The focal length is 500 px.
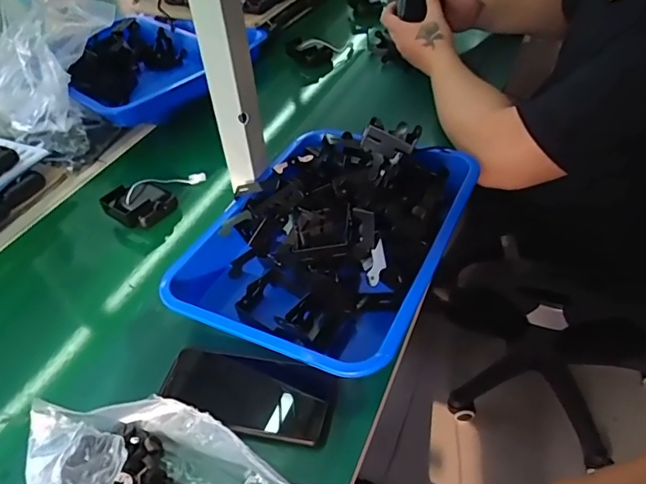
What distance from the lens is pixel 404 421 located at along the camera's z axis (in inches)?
47.66

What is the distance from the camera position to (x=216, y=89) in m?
0.582

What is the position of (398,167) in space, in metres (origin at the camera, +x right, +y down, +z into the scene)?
(0.085, -0.084, 0.559)

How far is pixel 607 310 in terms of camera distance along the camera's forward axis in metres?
0.786

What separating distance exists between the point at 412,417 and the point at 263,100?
82.8 cm

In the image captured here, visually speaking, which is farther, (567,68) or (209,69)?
(567,68)

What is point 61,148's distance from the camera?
0.779m

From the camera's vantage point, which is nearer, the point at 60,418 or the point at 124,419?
the point at 60,418

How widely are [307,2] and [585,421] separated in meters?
1.225

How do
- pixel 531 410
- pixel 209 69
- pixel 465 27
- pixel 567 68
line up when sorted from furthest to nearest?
pixel 531 410
pixel 465 27
pixel 567 68
pixel 209 69

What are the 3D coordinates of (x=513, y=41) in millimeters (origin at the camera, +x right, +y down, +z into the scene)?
(403, -426, 1052)

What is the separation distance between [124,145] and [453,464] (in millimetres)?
986

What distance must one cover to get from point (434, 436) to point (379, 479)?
0.556 ft

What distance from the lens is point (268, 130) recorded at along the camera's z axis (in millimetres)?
1089

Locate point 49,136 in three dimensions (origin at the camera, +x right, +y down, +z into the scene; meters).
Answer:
(-0.426, -0.165, 0.773)

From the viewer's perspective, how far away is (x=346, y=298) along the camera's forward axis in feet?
1.811

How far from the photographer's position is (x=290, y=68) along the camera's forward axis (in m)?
1.019

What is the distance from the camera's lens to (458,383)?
1.252 metres

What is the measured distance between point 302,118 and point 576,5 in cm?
60.5

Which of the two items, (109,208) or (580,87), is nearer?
(109,208)

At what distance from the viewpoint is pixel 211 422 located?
1.417 ft

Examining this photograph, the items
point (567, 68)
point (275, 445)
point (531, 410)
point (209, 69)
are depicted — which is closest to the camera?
point (275, 445)

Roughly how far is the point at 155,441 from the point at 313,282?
22.0 cm
